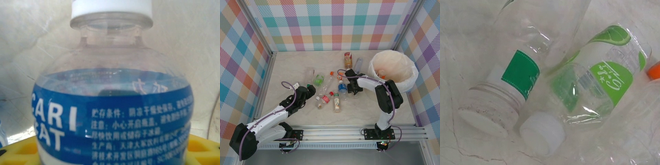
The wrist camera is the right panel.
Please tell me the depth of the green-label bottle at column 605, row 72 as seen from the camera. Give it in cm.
~20.5cm
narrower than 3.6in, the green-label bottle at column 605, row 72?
yes
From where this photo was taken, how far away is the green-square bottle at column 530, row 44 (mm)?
~180mm
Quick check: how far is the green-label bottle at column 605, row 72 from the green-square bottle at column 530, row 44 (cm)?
~6.8cm
